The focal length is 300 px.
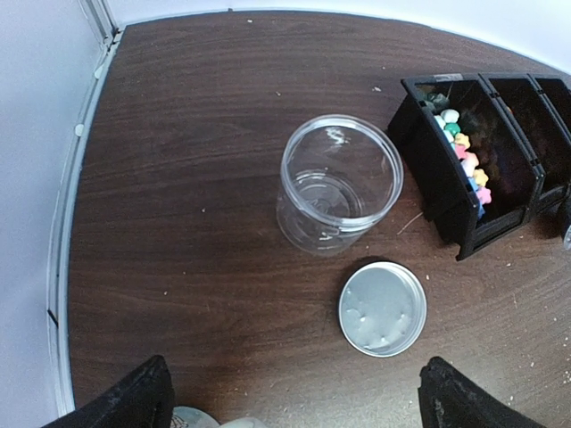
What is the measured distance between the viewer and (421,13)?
0.413 metres

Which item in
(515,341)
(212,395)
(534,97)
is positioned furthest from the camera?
(534,97)

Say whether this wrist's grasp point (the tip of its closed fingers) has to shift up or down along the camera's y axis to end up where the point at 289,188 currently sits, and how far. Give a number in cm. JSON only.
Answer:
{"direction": "up", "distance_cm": 7.5}

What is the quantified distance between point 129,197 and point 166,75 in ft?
0.561

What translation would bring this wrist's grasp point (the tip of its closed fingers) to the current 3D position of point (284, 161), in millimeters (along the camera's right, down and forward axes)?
(-7, -94, 107)

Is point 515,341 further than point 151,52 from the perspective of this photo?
No

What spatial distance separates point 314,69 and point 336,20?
13.0cm

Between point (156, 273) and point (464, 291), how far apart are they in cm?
31.1

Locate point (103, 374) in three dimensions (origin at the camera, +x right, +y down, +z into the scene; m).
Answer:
(-0.180, 0.145, 0.221)

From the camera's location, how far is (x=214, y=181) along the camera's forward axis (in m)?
0.290

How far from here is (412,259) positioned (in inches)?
11.18

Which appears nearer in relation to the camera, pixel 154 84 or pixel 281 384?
pixel 281 384

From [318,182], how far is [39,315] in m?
0.358

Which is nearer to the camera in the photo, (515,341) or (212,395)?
(212,395)

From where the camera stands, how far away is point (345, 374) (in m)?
0.245

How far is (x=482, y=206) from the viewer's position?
1.002 ft

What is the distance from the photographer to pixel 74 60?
1.050 ft

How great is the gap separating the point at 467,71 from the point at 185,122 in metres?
0.434

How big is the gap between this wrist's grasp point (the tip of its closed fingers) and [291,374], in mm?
168

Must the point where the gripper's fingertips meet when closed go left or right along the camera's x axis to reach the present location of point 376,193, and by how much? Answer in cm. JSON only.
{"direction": "right", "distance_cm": 6.9}

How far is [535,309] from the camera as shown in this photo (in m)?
0.278

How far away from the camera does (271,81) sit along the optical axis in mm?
337

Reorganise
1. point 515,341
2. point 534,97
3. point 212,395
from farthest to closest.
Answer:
point 534,97 → point 515,341 → point 212,395

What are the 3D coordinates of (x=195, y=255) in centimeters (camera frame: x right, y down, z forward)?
(-9.0, 3.0, 26.6)

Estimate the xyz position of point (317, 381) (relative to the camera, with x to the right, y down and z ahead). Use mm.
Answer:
(21, 141, 241)

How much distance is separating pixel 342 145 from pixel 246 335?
0.183 metres

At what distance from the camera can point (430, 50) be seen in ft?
1.291
